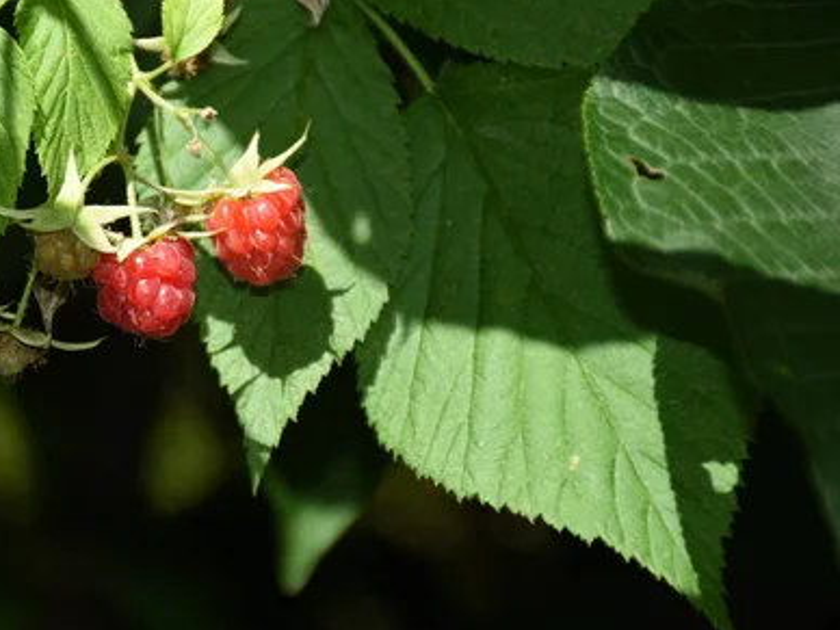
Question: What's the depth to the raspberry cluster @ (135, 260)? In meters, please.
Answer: 0.335 meters

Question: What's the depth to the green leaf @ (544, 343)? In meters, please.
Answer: 0.365 meters

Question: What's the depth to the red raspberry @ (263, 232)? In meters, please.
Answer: 0.334 meters

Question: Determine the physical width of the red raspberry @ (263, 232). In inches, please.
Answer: 0.6 inches

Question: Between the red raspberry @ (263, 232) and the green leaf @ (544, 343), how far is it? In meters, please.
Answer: 0.055 meters

